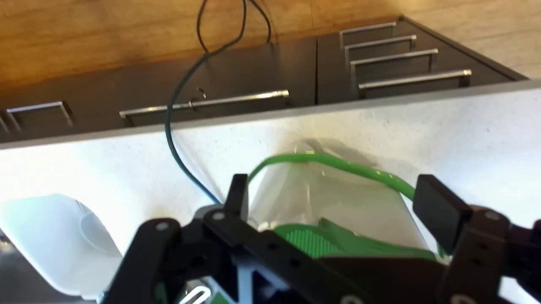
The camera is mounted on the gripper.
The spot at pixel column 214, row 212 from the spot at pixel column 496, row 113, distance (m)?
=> 0.447
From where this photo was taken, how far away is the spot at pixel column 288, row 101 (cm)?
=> 53.6
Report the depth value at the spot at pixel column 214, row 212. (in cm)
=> 11.7
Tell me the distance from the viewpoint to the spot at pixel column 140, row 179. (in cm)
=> 56.8
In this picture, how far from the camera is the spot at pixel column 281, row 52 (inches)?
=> 36.1
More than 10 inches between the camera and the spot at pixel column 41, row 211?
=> yes
